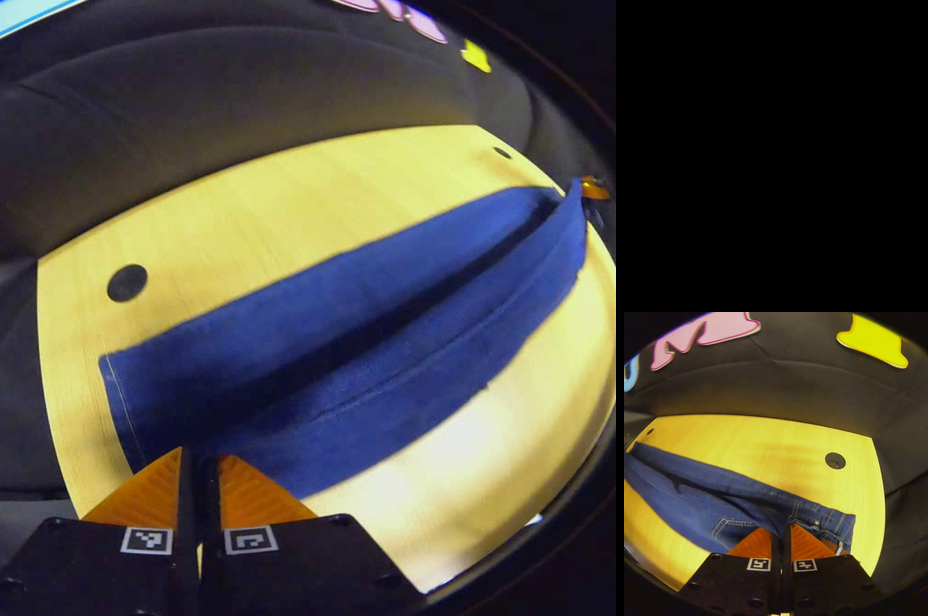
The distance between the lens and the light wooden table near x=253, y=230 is 0.31 meters.
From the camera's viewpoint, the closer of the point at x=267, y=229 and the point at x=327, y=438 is the point at x=327, y=438.
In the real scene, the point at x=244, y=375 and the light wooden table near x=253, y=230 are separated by 0.18 meters, point to point.
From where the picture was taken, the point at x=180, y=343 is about 0.24 meters away.
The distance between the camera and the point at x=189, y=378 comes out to 0.22 meters.
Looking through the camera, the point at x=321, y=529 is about 0.07 meters away.
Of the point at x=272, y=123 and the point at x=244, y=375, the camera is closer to the point at x=244, y=375.
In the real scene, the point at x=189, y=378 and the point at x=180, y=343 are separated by 0.04 meters, point to point.
